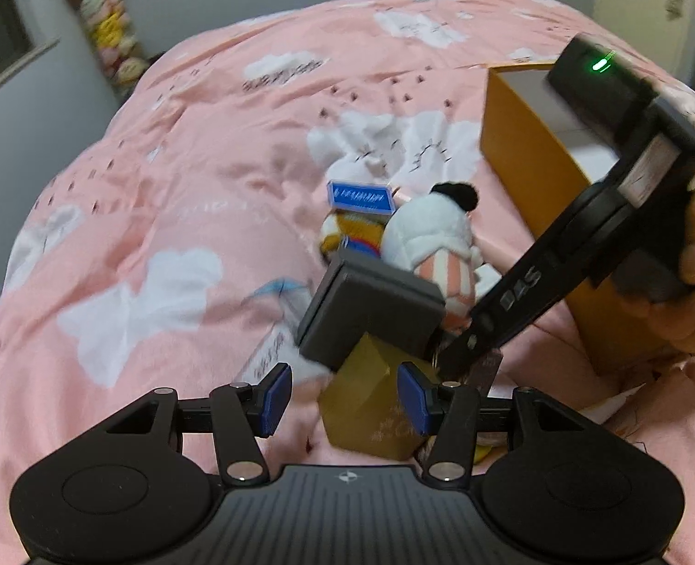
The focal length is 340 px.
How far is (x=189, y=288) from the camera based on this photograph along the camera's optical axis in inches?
8.10

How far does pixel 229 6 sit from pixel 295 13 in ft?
3.21

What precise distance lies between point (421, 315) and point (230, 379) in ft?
0.38

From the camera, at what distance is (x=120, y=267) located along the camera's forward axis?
0.928 ft

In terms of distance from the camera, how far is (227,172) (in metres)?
0.31

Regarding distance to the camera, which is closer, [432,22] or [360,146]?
[360,146]

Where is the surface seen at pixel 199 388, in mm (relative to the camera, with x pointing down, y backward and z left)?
(53, -157, 75)

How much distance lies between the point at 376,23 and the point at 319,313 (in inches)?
28.12

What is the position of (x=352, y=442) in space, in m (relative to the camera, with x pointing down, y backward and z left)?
(0.089, -0.178, -0.003)

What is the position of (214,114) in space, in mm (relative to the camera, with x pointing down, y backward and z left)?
(-257, -455, 203)

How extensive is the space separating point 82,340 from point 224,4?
6.510 ft

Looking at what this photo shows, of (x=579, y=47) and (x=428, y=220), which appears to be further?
(x=428, y=220)

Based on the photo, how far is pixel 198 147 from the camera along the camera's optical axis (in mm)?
370

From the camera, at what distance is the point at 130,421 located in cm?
7.2

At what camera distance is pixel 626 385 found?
0.22m

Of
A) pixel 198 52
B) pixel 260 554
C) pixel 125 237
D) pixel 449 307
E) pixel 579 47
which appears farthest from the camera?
pixel 198 52

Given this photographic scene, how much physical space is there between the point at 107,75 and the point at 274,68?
5.566ft

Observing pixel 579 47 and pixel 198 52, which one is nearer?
pixel 579 47

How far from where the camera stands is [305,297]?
242 millimetres

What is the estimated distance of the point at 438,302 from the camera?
0.21 m

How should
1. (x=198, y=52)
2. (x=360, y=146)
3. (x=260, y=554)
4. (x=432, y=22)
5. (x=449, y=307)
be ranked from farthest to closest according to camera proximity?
(x=198, y=52)
(x=432, y=22)
(x=360, y=146)
(x=449, y=307)
(x=260, y=554)

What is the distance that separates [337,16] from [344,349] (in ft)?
2.47

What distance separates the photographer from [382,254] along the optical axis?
27.3cm
